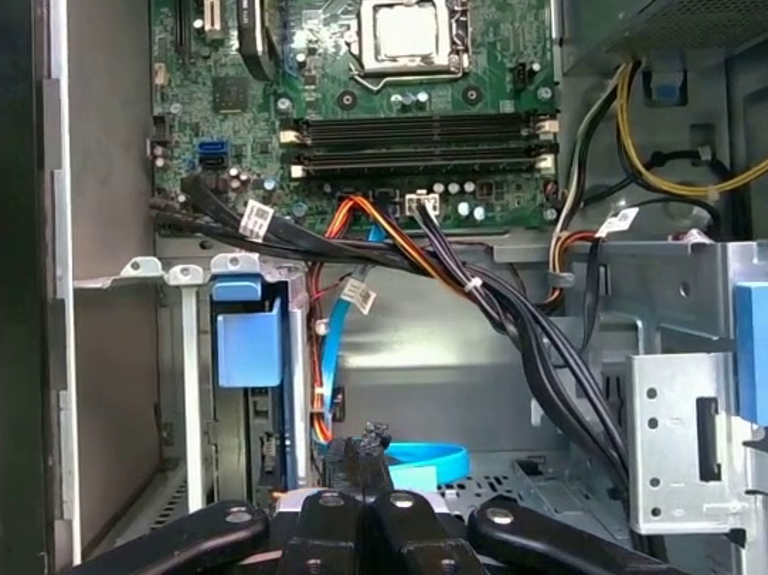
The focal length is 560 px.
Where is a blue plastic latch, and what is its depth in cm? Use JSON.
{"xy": [751, 351], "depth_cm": 18.1}
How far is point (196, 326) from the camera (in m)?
0.20
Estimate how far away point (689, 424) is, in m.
0.19
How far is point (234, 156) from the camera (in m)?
0.34
